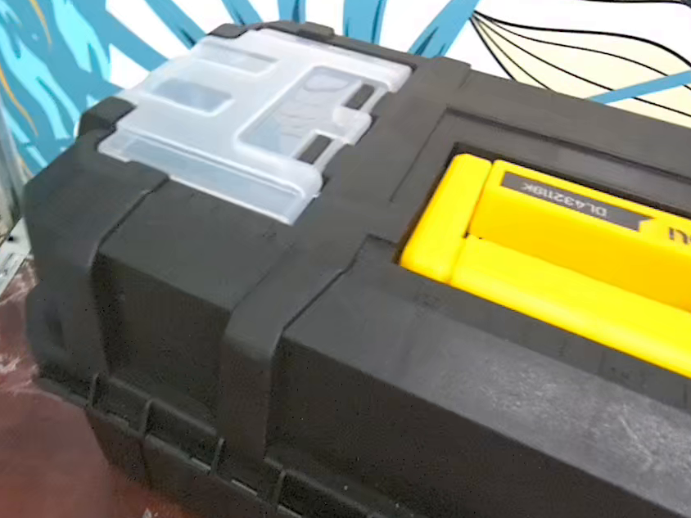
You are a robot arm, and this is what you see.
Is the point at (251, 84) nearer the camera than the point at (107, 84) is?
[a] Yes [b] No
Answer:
[a] Yes
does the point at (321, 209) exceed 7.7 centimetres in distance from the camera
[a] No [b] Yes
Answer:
[b] Yes
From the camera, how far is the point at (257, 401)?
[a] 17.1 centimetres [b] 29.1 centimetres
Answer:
[a] 17.1 centimetres
